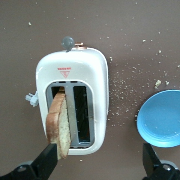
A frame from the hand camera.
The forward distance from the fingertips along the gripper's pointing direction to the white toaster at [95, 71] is 4.1 in.
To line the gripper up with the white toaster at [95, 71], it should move 0.6 in to the left and 3.5 in up.
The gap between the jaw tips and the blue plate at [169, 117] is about 14.2 in.
